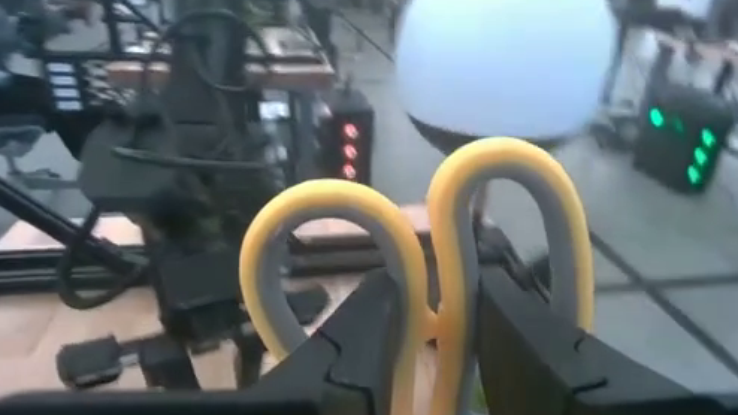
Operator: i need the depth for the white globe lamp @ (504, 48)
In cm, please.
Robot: 40.6
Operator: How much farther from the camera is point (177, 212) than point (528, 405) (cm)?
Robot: 25.4
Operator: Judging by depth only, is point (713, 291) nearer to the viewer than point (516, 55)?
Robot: no
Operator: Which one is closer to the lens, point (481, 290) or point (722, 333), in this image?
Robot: point (481, 290)
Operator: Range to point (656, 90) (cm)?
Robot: 309.8
